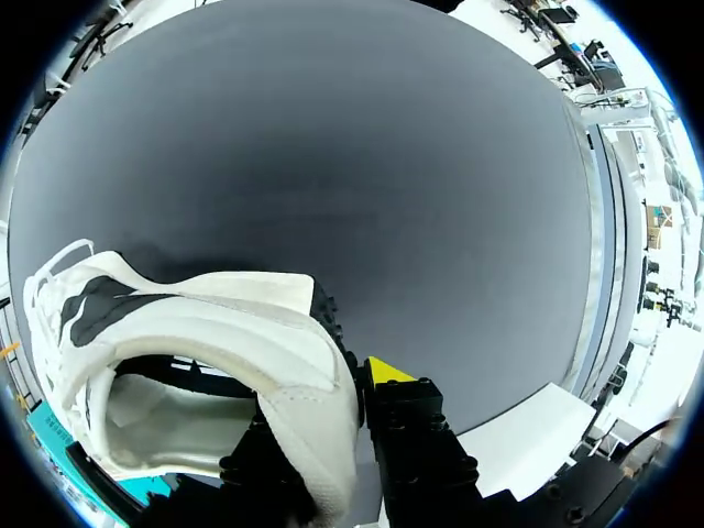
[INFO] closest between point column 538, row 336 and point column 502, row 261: point column 502, row 261
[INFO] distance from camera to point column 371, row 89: 18 centimetres
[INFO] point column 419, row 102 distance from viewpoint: 19 centimetres
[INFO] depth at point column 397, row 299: 21 centimetres
